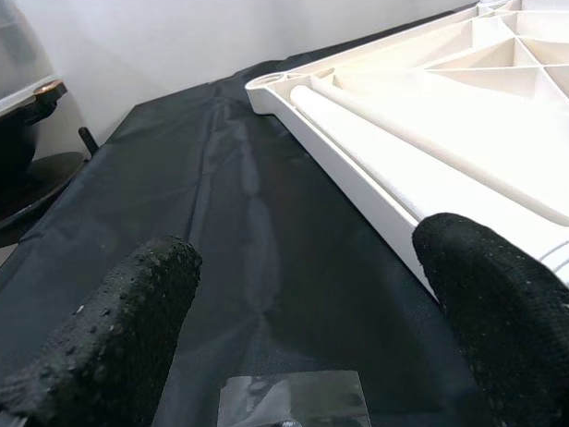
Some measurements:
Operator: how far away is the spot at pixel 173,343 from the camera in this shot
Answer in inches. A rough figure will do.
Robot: 3 in, roughly.
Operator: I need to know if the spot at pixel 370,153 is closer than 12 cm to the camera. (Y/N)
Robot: N
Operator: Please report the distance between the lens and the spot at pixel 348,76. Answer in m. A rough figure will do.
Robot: Depth: 0.41 m.
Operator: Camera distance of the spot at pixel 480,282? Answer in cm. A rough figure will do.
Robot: The depth is 7 cm.
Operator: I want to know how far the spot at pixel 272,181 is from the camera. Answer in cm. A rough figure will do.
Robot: It's about 31 cm away.
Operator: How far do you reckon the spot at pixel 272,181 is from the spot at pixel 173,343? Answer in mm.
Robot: Straight line: 238 mm.
